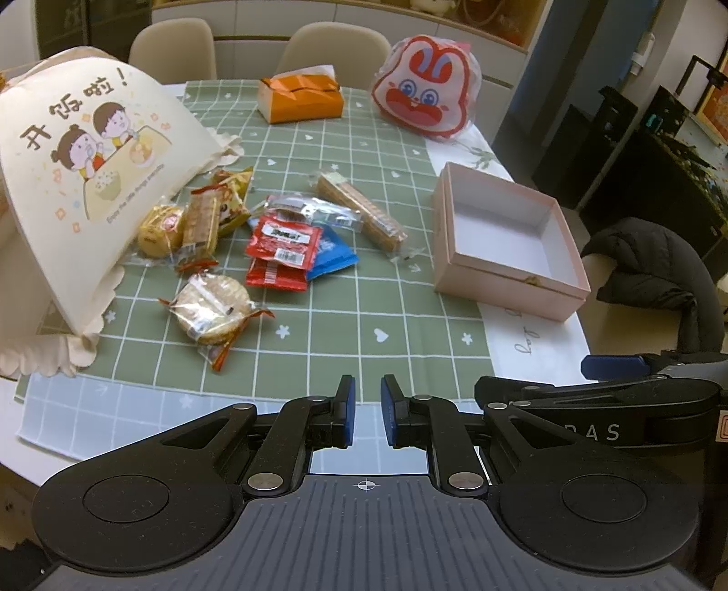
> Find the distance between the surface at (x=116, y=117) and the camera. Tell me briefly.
The surface at (x=116, y=117) sits about 29.2 centimetres away.
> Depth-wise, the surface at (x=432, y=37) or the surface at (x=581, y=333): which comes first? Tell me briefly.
The surface at (x=581, y=333) is nearer.
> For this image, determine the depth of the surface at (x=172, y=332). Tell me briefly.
Roughly 30.5 centimetres from the viewpoint.
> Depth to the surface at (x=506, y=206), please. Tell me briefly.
50.0 centimetres or so.
